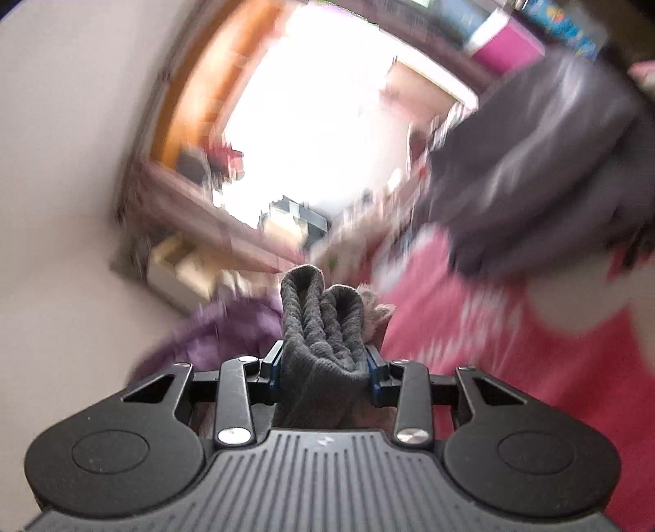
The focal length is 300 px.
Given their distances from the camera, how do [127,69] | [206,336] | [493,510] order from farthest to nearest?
[127,69], [206,336], [493,510]

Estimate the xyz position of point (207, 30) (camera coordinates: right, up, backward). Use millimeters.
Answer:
(-891, 1867, -1615)

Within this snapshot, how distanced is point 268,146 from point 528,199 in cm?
340.1

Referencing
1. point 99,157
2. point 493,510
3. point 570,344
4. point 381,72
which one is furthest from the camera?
point 381,72

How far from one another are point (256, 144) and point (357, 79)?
1330 mm

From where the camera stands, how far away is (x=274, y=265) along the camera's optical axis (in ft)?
7.127

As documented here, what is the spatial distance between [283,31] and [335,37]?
0.568 metres

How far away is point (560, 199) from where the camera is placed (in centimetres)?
12.6

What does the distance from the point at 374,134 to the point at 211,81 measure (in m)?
1.774

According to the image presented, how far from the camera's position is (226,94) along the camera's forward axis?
2818 millimetres

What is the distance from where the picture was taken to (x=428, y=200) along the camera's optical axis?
22.8 cm

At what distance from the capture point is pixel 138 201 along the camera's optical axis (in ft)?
7.354

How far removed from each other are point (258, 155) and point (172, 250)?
63.62 inches

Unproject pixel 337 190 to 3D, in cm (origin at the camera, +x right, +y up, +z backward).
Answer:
(12.7, 93.0, -320.4)

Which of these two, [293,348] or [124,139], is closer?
[293,348]

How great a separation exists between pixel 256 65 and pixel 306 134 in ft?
3.271

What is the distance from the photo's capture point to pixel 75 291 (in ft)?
5.557

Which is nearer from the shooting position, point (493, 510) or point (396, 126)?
point (493, 510)

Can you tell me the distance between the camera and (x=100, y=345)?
5.206 ft

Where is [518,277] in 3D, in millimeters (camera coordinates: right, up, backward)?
(130, 0, -176)

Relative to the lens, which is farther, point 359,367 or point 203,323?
point 203,323

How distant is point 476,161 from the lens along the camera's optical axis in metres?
0.203

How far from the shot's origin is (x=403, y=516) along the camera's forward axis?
1.41 inches
